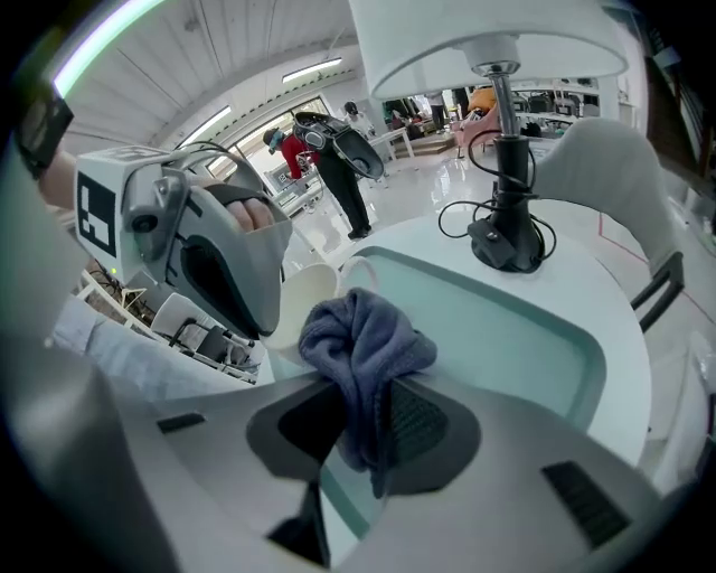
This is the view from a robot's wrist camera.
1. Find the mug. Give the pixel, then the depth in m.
311,293, 0.147 meters
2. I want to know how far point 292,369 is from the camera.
0.199 meters from the camera.
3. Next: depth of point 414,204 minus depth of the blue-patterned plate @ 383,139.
I can't spot any blue-patterned plate.
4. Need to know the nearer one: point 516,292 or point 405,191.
Going with point 516,292.
